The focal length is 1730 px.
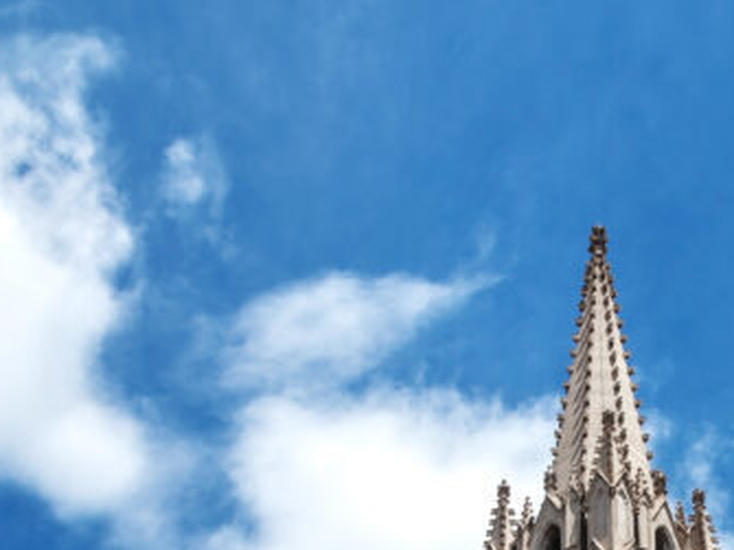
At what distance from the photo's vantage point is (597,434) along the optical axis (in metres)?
44.5

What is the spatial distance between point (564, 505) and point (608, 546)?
244 cm

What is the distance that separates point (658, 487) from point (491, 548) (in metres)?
4.52

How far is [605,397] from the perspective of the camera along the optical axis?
46.0 metres

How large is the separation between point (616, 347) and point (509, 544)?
7.09 metres

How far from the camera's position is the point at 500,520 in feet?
147

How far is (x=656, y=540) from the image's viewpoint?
42.8 m

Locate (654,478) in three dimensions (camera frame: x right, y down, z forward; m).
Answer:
(7.35, 5.23, 44.09)

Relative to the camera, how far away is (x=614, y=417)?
44471 millimetres

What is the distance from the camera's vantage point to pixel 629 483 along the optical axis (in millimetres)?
42311

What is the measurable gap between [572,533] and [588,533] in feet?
1.56

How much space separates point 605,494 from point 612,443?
6.26ft

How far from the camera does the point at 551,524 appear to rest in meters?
42.7

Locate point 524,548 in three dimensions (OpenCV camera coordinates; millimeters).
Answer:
(3903, 6786, 42874)

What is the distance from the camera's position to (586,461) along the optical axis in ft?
143

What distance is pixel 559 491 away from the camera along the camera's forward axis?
4339cm

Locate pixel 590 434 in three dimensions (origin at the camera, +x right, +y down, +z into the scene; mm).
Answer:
(5769, 4144, 44565)
